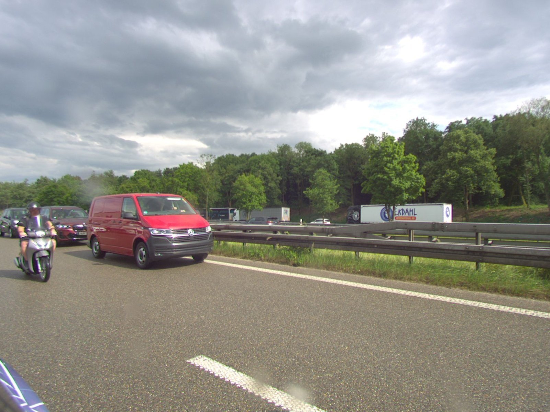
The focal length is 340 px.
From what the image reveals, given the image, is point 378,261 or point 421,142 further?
point 421,142

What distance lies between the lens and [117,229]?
30.4 feet

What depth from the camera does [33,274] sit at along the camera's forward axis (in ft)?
25.2

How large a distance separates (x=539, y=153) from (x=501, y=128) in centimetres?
728

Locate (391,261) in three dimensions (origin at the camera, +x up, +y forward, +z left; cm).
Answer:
(-118, 742, -252)

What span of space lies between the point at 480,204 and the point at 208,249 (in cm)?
7811

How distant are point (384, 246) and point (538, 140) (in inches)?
2226

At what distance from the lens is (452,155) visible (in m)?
49.1

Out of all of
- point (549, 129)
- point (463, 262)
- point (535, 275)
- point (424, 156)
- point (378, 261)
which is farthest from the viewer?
point (424, 156)

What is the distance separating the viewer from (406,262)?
746 cm

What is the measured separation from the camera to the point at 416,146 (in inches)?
2637

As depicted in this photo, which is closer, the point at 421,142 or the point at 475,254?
the point at 475,254

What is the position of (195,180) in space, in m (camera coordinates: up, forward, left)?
(4.71, 66.34, 15.41)

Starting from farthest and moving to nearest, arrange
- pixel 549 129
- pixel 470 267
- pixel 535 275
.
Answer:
pixel 549 129 → pixel 470 267 → pixel 535 275

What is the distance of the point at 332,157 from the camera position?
74.2 metres

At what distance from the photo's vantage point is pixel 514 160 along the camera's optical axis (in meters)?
57.6

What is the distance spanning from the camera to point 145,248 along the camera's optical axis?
8.42 m

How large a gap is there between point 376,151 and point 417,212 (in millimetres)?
16029

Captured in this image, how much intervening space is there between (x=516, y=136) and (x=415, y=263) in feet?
198

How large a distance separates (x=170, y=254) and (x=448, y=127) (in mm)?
66958

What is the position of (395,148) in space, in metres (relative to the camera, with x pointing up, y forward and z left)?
(6.13, 37.15, -13.08)

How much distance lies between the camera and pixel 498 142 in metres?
58.8
